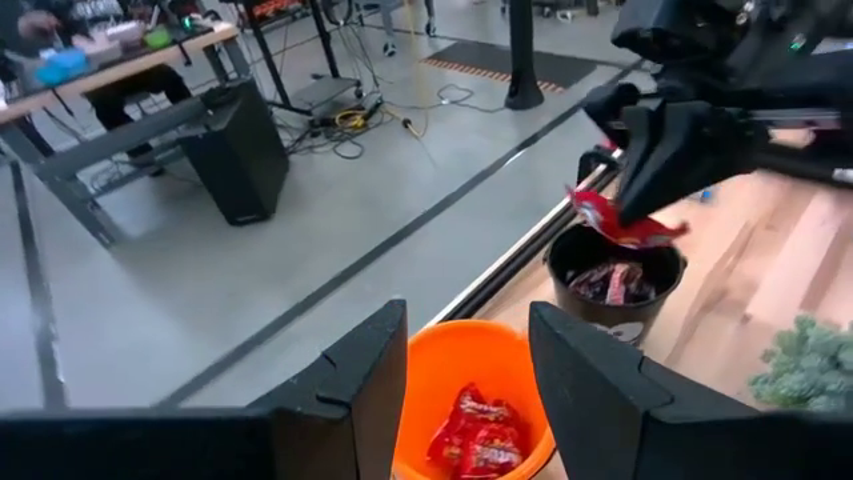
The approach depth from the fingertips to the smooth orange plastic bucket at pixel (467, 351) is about 290 mm.
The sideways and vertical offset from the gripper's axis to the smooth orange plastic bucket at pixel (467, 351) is 27 mm right and 204 mm down.
